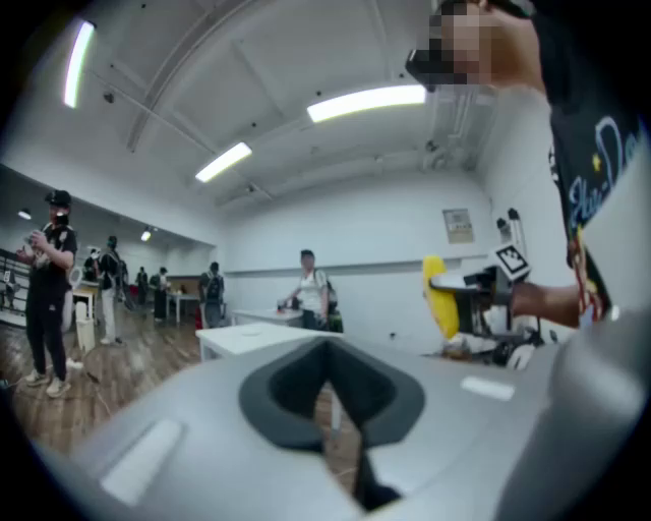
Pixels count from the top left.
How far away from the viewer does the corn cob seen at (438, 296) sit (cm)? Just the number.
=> 22.5
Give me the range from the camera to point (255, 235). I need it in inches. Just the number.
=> 127.1
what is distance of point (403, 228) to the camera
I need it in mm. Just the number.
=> 2186
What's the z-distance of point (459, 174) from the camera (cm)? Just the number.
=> 196.4
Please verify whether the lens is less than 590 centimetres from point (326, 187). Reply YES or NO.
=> YES
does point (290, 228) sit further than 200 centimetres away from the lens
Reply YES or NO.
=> YES
